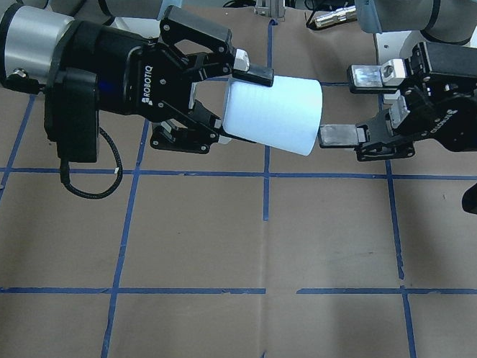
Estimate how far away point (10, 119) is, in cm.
99.7
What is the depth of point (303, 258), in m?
0.886
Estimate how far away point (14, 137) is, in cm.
98.8
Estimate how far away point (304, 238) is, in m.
0.906
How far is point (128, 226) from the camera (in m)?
0.903
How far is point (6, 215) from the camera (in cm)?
90.1
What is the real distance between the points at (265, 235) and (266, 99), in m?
0.475
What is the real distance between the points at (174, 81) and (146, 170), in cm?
54.5
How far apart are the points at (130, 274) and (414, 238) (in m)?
0.505
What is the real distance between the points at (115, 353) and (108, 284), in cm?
11.7
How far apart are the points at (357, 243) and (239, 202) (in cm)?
23.2
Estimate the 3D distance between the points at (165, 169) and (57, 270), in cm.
26.2
